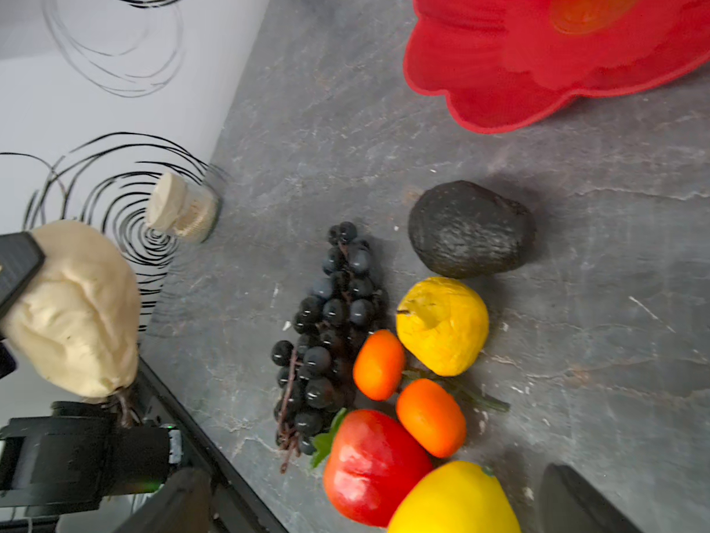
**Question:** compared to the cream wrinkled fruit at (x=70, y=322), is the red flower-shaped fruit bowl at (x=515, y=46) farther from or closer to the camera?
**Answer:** farther

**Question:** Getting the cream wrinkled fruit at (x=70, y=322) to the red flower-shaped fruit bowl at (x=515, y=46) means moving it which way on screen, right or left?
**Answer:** right

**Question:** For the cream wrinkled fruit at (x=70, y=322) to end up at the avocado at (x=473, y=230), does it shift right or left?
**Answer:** right

